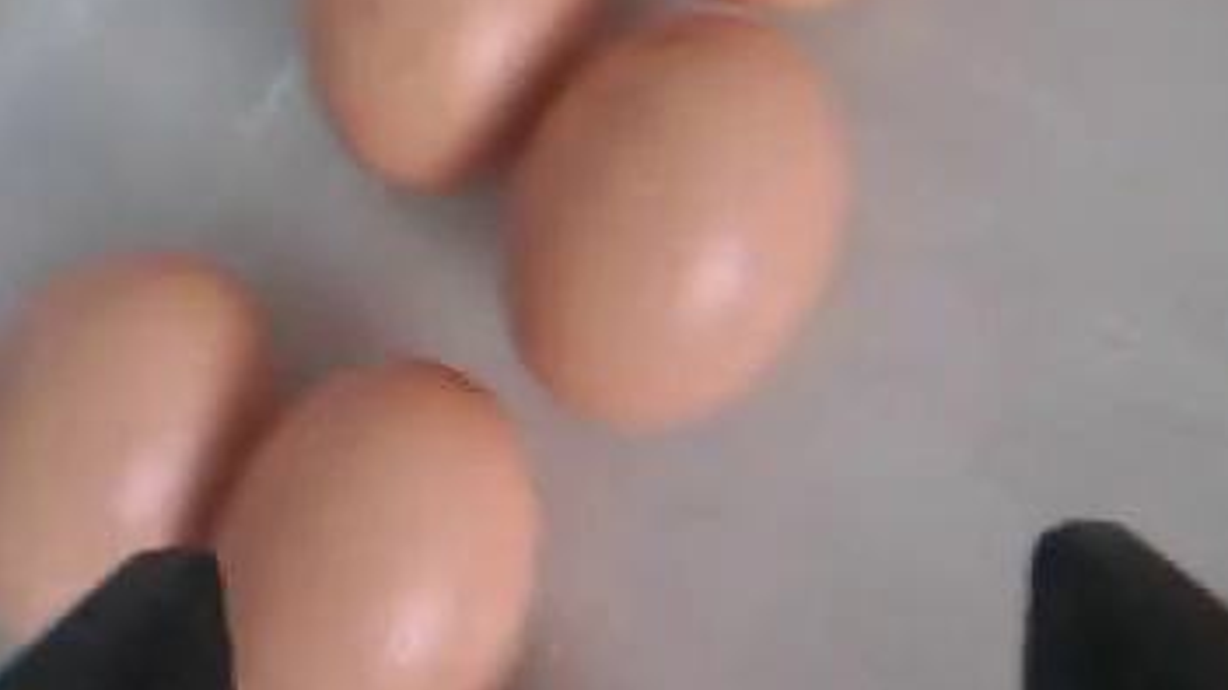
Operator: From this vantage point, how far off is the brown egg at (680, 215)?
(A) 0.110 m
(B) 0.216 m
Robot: B
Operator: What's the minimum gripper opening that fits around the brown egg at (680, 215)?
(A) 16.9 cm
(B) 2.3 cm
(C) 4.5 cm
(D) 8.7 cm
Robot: C
